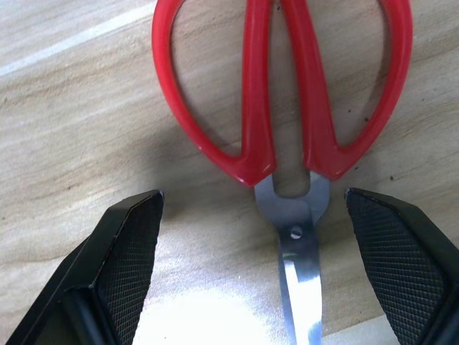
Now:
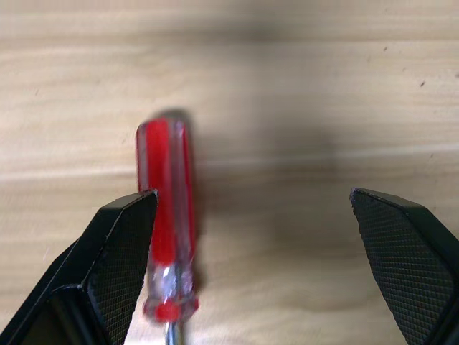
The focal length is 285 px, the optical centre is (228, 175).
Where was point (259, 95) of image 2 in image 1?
out of view
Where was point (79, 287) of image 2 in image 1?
on the gripper
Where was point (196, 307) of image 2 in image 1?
out of view
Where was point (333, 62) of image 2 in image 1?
out of view
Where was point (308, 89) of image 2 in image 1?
out of view
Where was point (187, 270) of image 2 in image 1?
out of view
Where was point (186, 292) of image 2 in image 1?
out of view
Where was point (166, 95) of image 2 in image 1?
out of view
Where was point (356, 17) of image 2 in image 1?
out of view
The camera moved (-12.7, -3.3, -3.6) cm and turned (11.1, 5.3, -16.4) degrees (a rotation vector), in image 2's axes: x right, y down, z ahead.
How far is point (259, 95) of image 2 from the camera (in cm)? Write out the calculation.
Match in image 1: out of view, so can't triangulate
Estimated depth ≈ 15.1 cm
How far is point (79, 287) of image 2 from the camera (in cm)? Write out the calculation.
Match in image 1: it moves with the camera, so can't triangulate
Estimated depth ≈ 5.7 cm
